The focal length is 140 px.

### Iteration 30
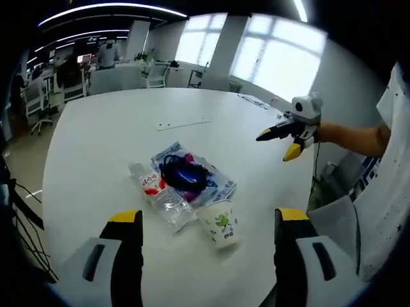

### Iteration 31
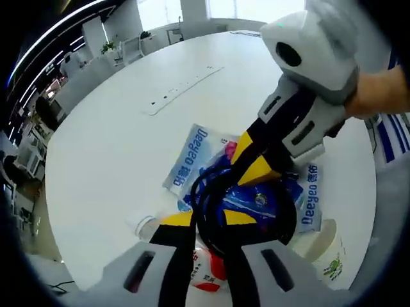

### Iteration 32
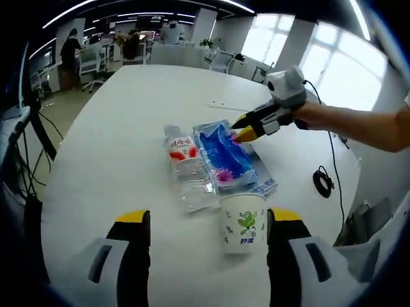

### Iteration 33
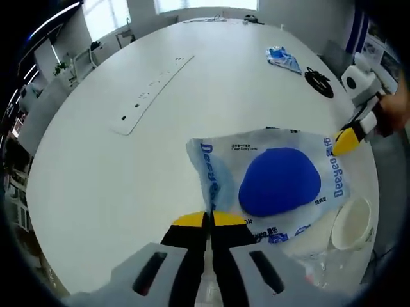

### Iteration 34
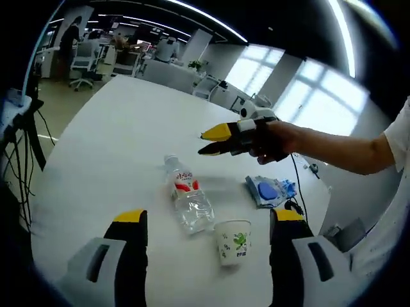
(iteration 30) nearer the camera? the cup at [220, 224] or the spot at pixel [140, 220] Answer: the spot at pixel [140, 220]
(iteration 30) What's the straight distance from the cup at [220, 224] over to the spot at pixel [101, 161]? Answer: 13.2 inches
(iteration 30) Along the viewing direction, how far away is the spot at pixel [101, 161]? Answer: 11.0 inches
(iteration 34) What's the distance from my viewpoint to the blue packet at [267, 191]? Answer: 17.1 inches
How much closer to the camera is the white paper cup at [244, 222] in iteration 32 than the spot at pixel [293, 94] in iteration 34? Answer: 85.9 inches
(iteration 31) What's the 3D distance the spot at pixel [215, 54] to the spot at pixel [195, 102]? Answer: 14.9 inches
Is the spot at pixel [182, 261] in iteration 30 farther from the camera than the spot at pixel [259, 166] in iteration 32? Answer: no
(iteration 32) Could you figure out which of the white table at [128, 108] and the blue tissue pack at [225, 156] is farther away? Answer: the white table
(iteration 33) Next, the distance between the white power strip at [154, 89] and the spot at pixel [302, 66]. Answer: 18.7 inches
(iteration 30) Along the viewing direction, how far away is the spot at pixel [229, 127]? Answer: 26.0 inches
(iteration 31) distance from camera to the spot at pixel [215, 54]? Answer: 18.7 inches
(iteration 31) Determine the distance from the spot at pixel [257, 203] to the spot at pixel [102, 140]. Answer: 13.2 inches
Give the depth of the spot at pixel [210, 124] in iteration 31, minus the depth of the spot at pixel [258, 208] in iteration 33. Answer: 4.8 inches
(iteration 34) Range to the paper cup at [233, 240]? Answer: 7.2 inches
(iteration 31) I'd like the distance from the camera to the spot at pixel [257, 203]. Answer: 5.2 inches
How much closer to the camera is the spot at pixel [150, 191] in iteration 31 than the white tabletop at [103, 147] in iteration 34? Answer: 2.7 inches
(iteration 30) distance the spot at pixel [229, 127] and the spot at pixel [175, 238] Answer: 21.9 inches
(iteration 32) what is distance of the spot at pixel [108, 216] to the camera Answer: 5.7 inches
